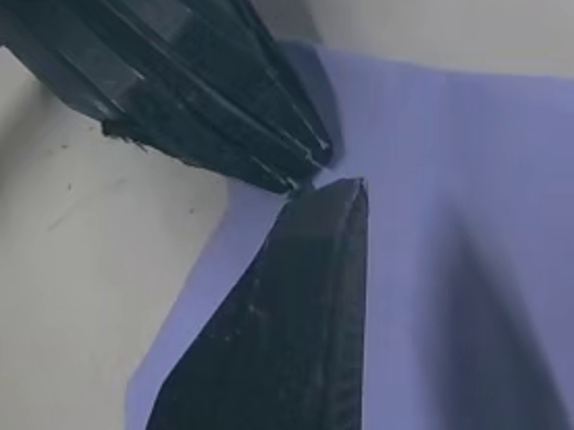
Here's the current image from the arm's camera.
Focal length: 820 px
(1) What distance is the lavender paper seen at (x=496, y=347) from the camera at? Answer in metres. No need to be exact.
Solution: 0.10 metres.
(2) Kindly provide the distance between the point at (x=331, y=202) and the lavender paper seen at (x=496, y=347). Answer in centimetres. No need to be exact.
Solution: 3 centimetres.
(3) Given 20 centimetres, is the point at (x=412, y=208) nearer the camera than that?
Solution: Yes.
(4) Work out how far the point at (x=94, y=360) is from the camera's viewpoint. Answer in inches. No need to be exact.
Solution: 6 inches.
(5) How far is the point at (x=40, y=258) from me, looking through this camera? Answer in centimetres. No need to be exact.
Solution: 18 centimetres.
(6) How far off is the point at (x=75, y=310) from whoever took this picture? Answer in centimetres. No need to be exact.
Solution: 17 centimetres.
